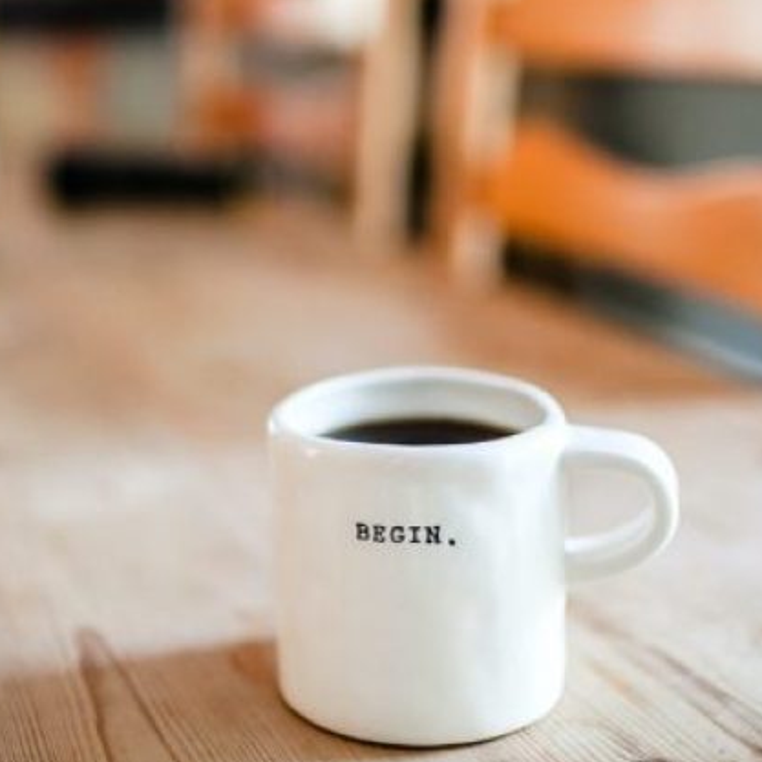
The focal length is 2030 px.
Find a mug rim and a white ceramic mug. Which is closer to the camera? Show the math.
Mug rim: pixel (417, 373), depth ≈ 65.8 cm
White ceramic mug: pixel (437, 554), depth ≈ 59.1 cm
Compare the depths: 59.1 < 65.8
Closer to the camera: white ceramic mug
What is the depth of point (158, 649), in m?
0.679
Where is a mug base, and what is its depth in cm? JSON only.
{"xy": [413, 739], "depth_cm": 60.6}
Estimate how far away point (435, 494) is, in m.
0.588
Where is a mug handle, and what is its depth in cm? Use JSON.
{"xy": [638, 527], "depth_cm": 61.8}
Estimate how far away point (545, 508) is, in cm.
60.5
